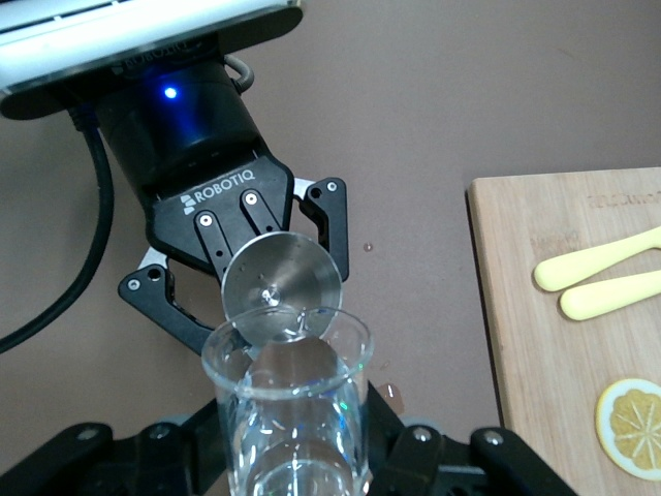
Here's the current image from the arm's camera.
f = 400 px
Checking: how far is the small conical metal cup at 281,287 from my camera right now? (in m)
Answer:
0.165 meters or so.
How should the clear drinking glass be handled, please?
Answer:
Gently and upright, without squeezing hard
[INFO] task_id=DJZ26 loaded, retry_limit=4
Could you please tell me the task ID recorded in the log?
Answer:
The task ID recorded in the log is DJZ26.
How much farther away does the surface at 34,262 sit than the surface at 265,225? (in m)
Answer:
Estimated 0.120 meters.
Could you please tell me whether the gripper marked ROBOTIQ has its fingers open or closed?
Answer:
Open, with fingers spread apart
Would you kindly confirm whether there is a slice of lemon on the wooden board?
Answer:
Yes, there is
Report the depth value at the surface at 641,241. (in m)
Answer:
Estimated at 0.281 meters.
